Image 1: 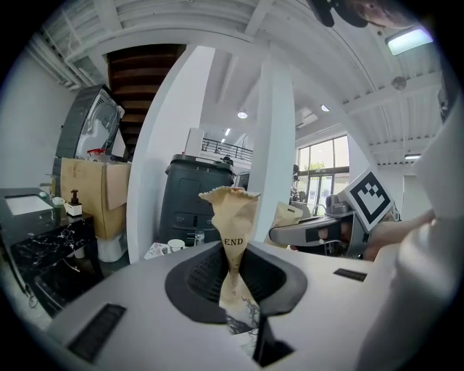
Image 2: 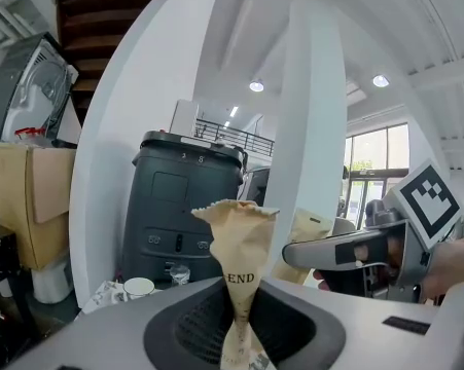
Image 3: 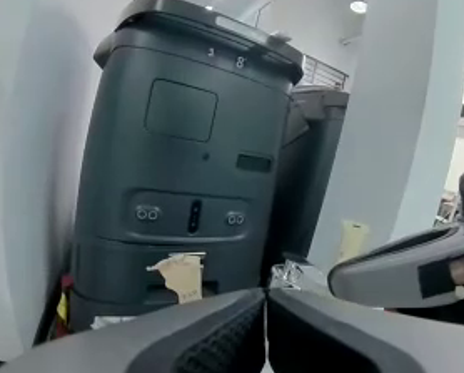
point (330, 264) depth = 65 cm
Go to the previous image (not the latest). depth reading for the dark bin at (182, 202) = 69 cm
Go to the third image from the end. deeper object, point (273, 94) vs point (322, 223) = Point (273, 94)
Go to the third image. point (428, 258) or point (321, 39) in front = Point (428, 258)
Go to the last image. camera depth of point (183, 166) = 60 cm
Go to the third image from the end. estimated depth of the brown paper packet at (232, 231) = 8 cm
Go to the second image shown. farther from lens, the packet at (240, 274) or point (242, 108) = Point (242, 108)
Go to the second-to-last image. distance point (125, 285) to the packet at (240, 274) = 39 cm
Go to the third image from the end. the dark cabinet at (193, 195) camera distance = 80 cm
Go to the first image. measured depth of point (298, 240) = 13 cm
